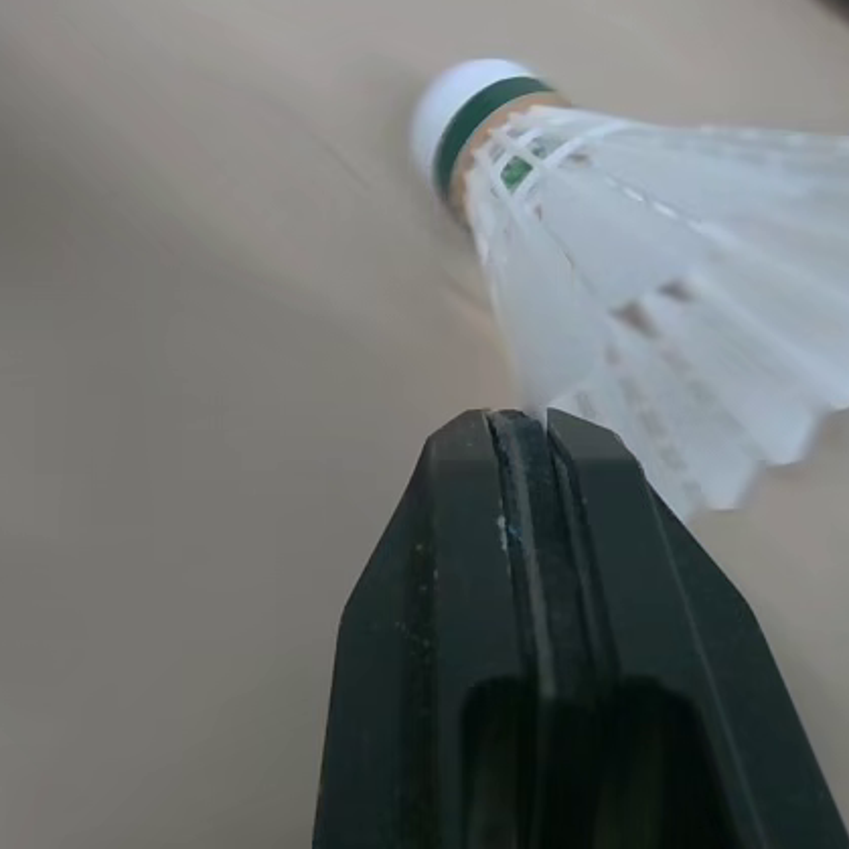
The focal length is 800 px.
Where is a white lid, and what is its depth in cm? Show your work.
Location: (471, 78)
Endpoints: (411, 152), (501, 61)
Apparent size = sqrt((501 - 411)^2 + (152 - 61)^2) = 128 px
Physical size: about 2.3 cm
Depth = focal length * physical size / apparent size = 800 * 2.3 / 128 = 14.4 cm
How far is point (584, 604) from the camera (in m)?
0.062
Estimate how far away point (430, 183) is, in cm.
13.9
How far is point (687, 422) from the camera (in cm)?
13.1
